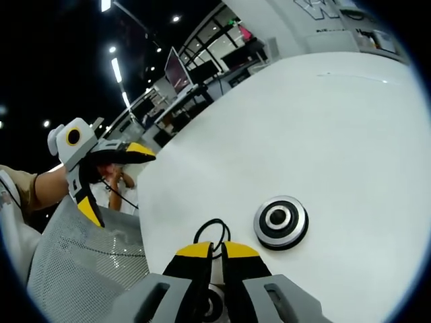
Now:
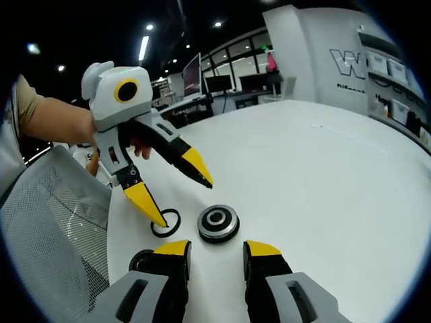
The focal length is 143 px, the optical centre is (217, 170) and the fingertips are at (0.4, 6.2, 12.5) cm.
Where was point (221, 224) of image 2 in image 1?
[286, 226]
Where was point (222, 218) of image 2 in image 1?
[286, 217]
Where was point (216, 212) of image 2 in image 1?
[275, 211]
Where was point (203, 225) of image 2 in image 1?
[263, 230]
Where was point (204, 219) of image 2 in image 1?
[262, 224]
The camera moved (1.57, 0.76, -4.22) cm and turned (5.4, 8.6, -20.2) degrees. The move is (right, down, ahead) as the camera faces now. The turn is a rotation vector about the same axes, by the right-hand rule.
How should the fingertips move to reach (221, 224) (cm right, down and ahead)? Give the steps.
In image 1: (286, 226)
Lens distortion: too large to triangulate
Depth ≈ 13.2 cm
Right of the camera ≈ 0.4 cm
Down from the camera ≈ 5.2 cm
Offset = (right, down, depth) − fingertips = (0.4, 5.2, 13.2) − (0.4, 6.2, 12.5) = (0.0, -1.0, 0.7) cm
Is that point where the fingertips would close? maybe
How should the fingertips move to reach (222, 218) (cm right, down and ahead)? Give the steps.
In image 1: (286, 217)
Lens distortion: too large to triangulate
Depth ≈ 13.7 cm
Right of the camera ≈ 0.5 cm
Down from the camera ≈ 4.8 cm
Offset = (right, down, depth) − fingertips = (0.5, 4.8, 13.7) − (0.4, 6.2, 12.5) = (0.1, -1.4, 1.2) cm
Is that point where the fingertips would close? maybe
